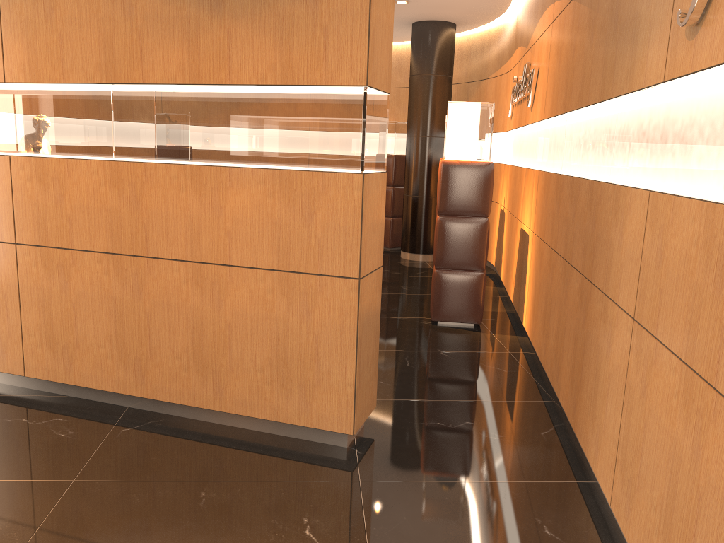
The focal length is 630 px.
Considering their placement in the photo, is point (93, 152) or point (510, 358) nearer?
point (93, 152)

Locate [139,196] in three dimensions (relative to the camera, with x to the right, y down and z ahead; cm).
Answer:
(-121, -40, 340)

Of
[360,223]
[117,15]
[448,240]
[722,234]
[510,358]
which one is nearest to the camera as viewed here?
[722,234]

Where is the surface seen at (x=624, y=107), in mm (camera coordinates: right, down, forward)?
(1192, -743, 2846)

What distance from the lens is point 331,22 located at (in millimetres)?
2918

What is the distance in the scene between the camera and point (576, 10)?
4028mm

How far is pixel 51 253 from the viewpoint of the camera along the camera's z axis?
3649 mm

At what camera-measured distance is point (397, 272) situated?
8.19 meters

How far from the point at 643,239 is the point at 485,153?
10.3 ft

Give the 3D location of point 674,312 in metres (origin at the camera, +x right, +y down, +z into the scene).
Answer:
(1.05, 0.14, 2.11)

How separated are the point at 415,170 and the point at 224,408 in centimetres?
606

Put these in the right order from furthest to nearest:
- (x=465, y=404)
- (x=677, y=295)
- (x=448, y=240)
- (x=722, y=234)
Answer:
(x=448, y=240)
(x=465, y=404)
(x=677, y=295)
(x=722, y=234)

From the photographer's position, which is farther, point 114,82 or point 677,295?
point 114,82

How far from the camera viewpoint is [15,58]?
11.5 feet

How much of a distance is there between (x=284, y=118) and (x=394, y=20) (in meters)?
6.17

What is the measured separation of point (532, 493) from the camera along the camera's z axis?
2956 millimetres

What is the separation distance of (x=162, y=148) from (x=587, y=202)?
2.30 meters

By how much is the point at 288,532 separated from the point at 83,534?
818mm

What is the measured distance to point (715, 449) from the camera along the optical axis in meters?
1.75

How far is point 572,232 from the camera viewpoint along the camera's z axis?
375cm

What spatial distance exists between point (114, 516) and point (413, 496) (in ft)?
4.27

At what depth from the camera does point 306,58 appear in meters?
2.99
